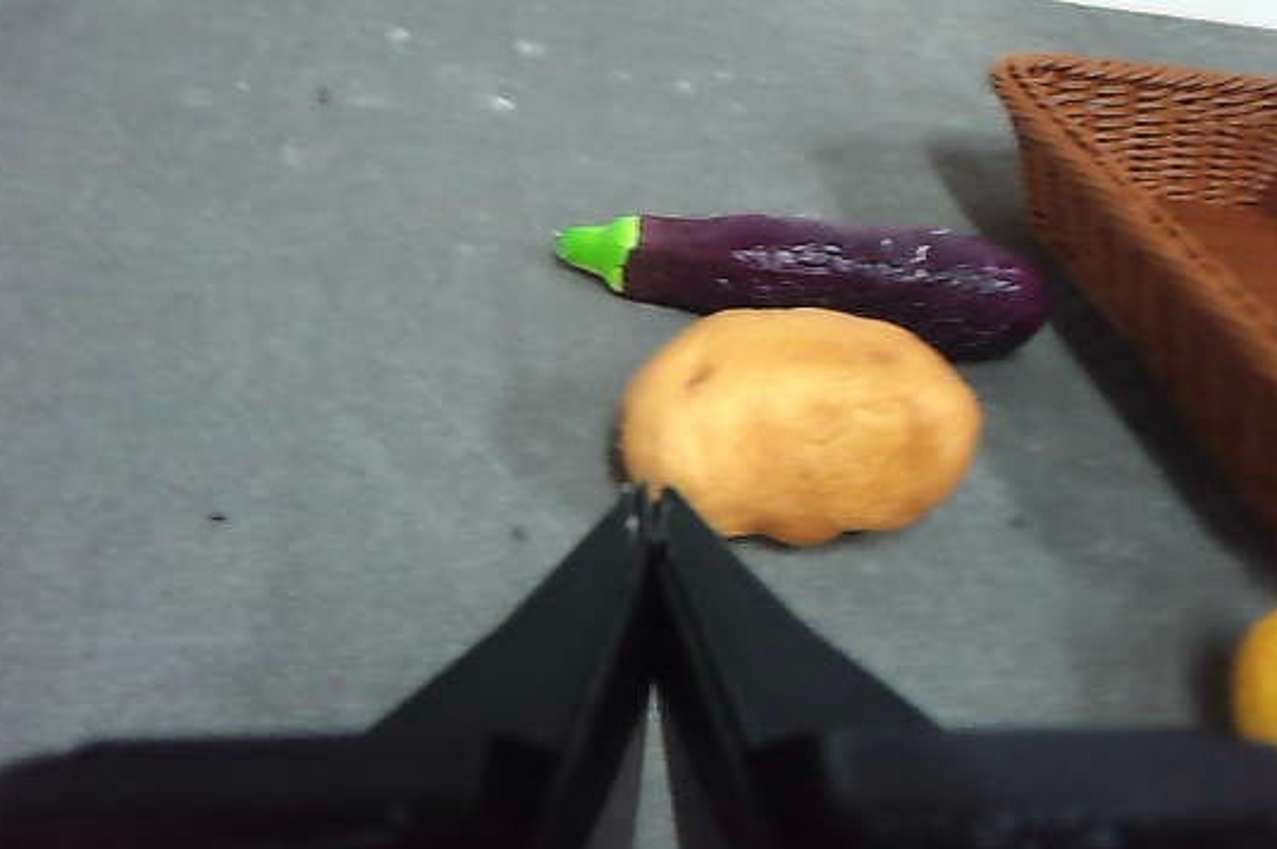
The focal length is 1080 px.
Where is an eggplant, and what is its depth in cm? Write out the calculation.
Location: (827, 263)
Edges: (573, 227), (1047, 312)
Size in pixels = sqrt((1047 - 573)**2 + (312 - 227)**2) = 482 px
Real size ~ 16.7 cm
Distance from the camera = focal length * real size / size in pixels = 1080 * 16.7 / 482 = 37.4 cm
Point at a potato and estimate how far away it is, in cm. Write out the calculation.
Location: (800, 423)
Edges: (619, 426), (979, 426)
Size in pixels = 979 - 619 = 360 px
Real size ~ 9.4 cm
Distance from the camera = focal length * real size / size in pixels = 1080 * 9.4 / 360 = 28.2 cm
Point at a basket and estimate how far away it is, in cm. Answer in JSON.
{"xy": [1230, 306], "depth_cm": 32.0}
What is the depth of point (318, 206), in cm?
39.2
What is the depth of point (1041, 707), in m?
0.265
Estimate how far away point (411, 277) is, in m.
0.366
